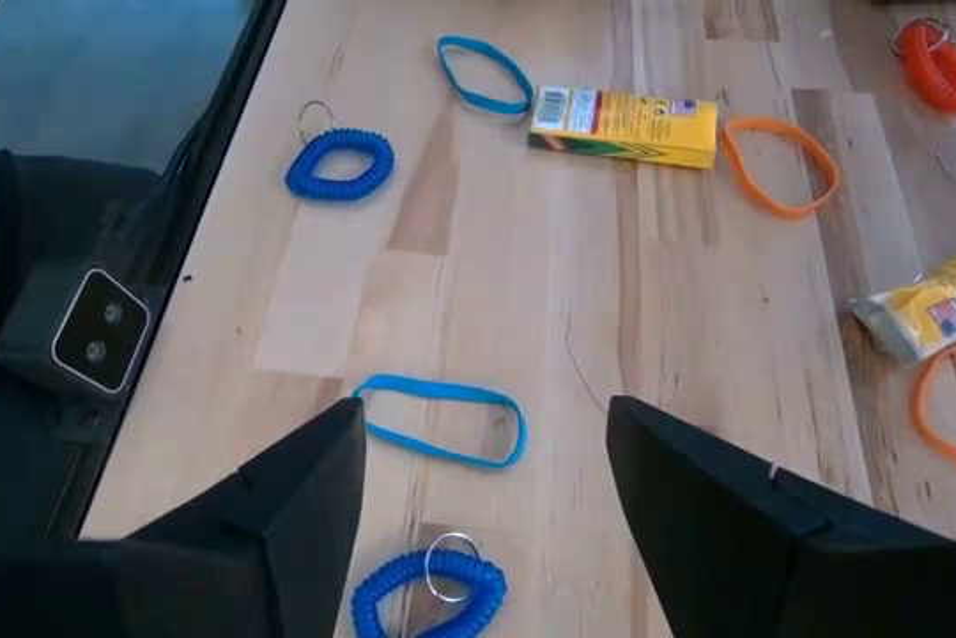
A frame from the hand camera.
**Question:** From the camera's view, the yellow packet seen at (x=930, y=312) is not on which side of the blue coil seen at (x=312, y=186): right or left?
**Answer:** Left

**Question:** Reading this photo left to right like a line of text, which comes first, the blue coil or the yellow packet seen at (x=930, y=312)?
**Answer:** The blue coil

